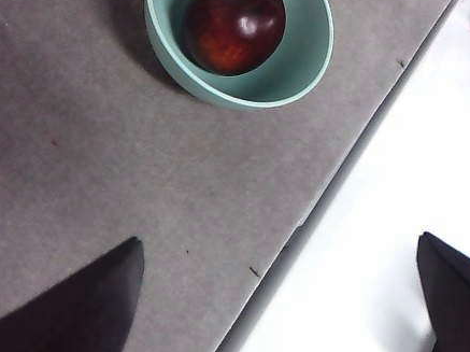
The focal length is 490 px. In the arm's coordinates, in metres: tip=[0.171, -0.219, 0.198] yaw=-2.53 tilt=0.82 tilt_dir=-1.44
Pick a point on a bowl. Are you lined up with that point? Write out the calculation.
Bowl: at (169, 1)
Going straight down, the gripper lands at: (144, 283)
Gap right in the picture: about -0.004 m
Gap up in the picture: about 0.172 m
Picture right, in the arm's axes = (cos(yaw), sin(yaw)) = (cos(-2.53), sin(-2.53)) = (-0.819, -0.574)
Picture up, in the arm's axes = (-sin(yaw), cos(yaw)) = (0.574, -0.819)
Move = gap right * picture right + gap up * picture up = -0.004 * (-0.819, -0.574) + 0.172 * (0.574, -0.819) = (0.102, -0.139) m
Target = tip + move = (0.171, -0.219) + (0.102, -0.139) = (0.273, -0.358) m
Distance to move = sqrt(0.102^2 + (-0.139)^2) = 0.172 m
Lined up (within 0.02 m)? 0.172 >= 0.02, so no
